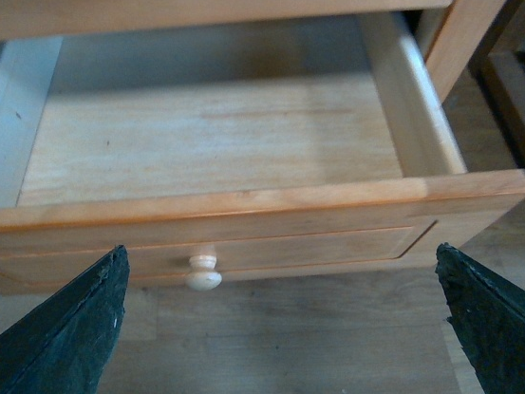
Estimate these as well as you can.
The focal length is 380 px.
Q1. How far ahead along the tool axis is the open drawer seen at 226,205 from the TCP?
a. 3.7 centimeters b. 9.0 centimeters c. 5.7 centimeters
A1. b

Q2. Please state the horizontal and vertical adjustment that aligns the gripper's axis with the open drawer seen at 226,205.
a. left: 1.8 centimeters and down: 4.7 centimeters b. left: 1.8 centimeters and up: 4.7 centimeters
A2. a

